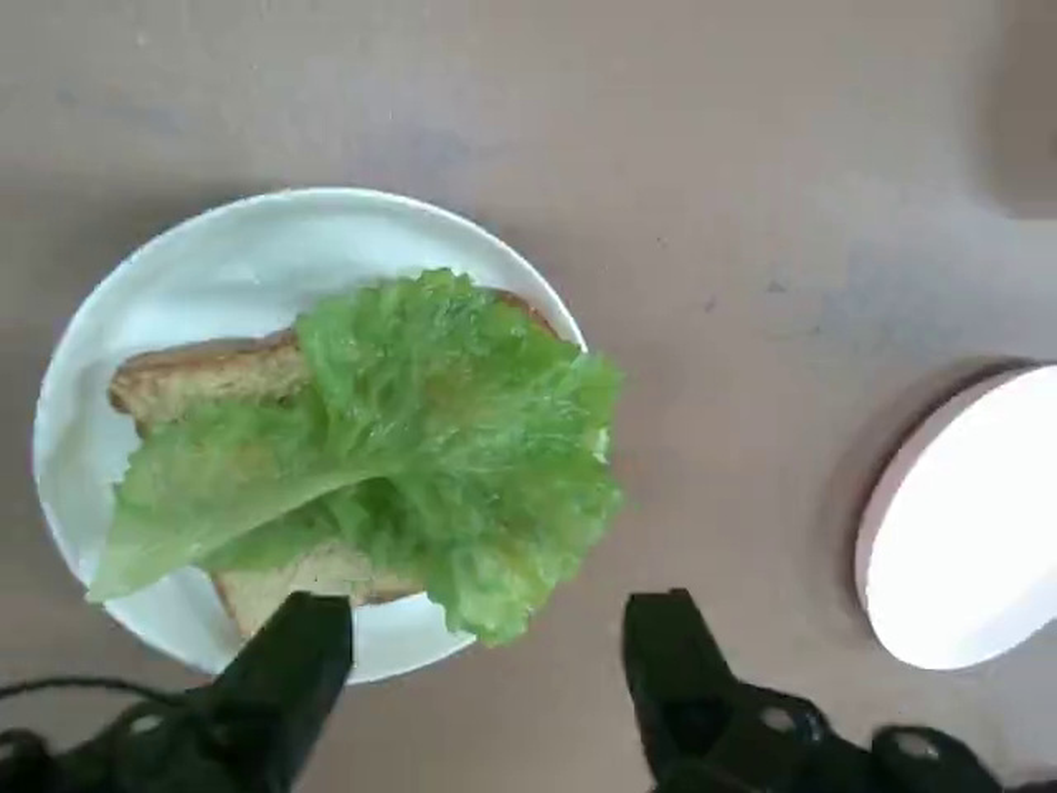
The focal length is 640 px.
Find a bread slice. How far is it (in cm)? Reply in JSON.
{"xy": [156, 387], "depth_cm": 19.0}
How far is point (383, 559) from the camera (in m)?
0.22
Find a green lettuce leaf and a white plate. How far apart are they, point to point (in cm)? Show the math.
Green lettuce leaf: at (438, 441), depth ≈ 20.0 cm
White plate: at (236, 271), depth ≈ 20.2 cm
Offset across the image ≈ 8.4 cm
Depth offset = 20.2 − 20.0 = 0.2 cm
Total distance = √(offset across the image² + depth offset²) = √(8.4² + 0.2²) = 8.4 cm
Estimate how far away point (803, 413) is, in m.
0.30
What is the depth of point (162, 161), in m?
0.19
